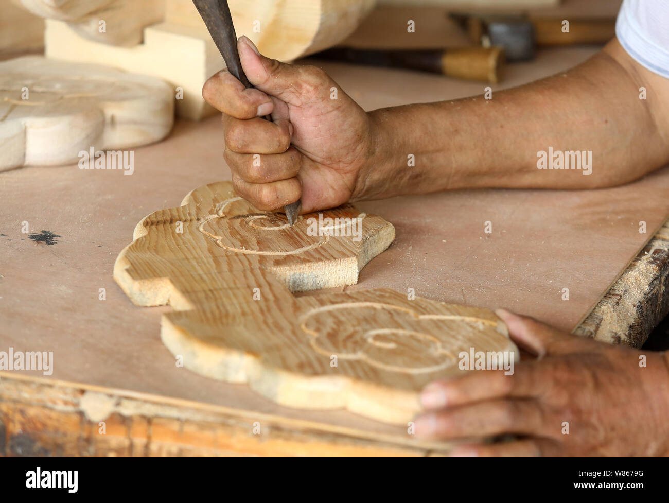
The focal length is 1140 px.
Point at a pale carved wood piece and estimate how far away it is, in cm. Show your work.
Position in the image: (291, 326)
Edge pixels: (124, 248), (515, 356)
Apparent size = sqrt((515 - 124)^2 + (356 - 248)^2) = 406 px
Actual size: about 27.0 cm
Distance from the camera = focal length * actual size / apparent size = 1140 * 27.0 / 406 = 75.8 cm
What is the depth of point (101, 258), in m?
0.855
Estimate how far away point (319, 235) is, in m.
0.867
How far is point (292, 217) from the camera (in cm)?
88.6
